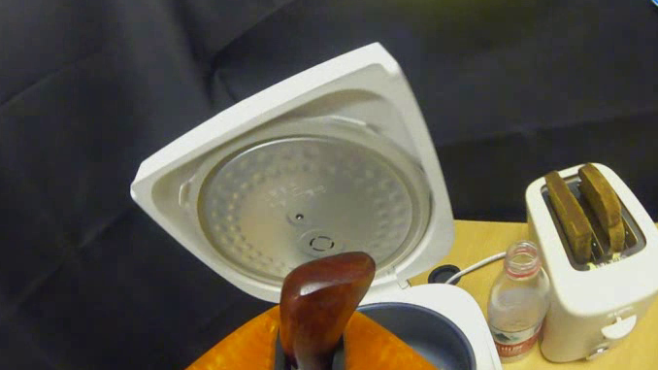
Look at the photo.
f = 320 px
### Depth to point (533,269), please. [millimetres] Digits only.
193

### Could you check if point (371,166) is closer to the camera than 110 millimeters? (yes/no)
No

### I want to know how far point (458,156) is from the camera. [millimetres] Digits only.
540

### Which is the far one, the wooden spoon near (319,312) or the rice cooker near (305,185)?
rice cooker

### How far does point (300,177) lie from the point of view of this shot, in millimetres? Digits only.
220

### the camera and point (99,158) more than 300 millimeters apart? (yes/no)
Yes

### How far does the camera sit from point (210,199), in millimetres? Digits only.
237

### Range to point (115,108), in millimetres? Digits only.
678

